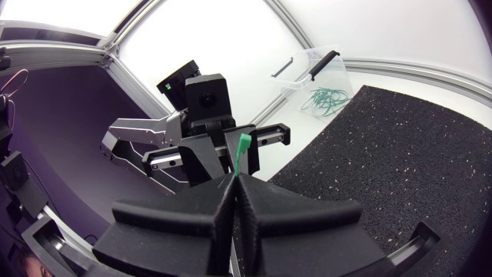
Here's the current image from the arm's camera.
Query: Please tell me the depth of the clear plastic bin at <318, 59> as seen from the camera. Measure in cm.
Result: 51.8
